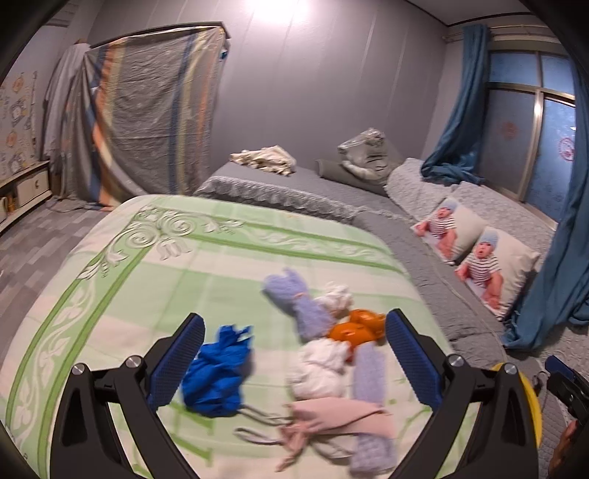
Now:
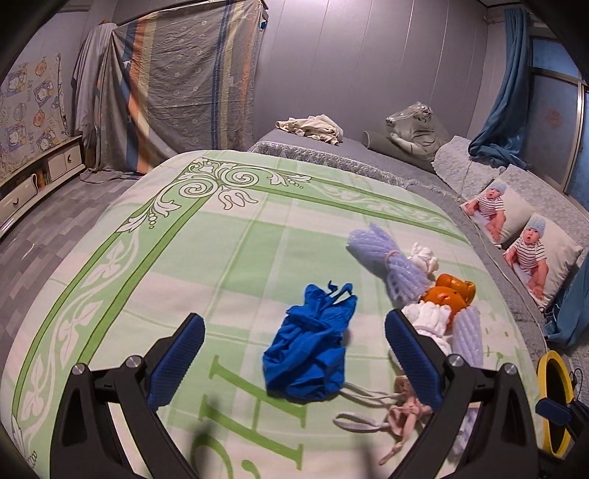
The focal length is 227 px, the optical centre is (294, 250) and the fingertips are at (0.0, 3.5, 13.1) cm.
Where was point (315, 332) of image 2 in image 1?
[214, 365]
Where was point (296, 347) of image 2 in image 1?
[198, 375]
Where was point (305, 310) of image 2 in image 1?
[211, 348]
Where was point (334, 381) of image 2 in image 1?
[231, 402]
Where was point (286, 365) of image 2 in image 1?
[190, 388]
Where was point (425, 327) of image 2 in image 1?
[317, 362]
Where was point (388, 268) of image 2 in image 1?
[294, 309]
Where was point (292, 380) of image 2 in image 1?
[196, 399]
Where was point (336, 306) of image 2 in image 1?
[236, 345]
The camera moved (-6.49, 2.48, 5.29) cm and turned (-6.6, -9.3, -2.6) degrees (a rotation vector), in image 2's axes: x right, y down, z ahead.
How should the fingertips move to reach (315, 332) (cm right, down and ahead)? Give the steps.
In image 1: (214, 365)
Lens distortion: too large to triangulate
Depth: about 15.7 cm
Right of the camera: about 1.5 cm
Down from the camera: about 6.0 cm
From the fingertips = (right, down, depth) - fingertips = (1.5, 6.0, 15.7) - (0.0, 3.5, 13.1) = (1.5, 2.5, 2.6) cm
Is that point where the fingertips would close? no
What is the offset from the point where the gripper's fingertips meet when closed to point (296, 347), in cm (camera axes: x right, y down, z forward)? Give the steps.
In image 1: (198, 375)
Lens distortion: too large to triangulate
Depth: about 14.2 cm
Right of the camera: about 0.1 cm
Down from the camera: about 6.5 cm
From the fingertips = (right, down, depth) - fingertips = (0.1, 6.5, 14.2) - (0.0, 3.5, 13.1) = (0.1, 3.0, 1.1) cm
Is that point where the fingertips would close? no
